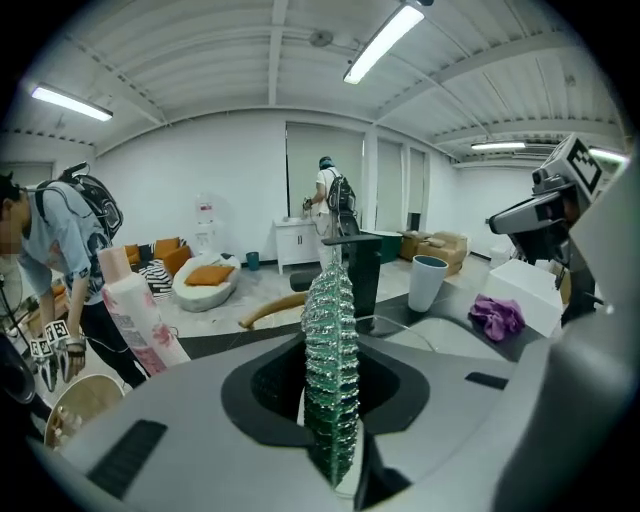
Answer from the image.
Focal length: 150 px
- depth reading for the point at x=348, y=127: 2.4 m
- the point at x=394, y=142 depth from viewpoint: 2.7 m
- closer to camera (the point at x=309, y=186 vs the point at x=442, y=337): The point at x=442, y=337
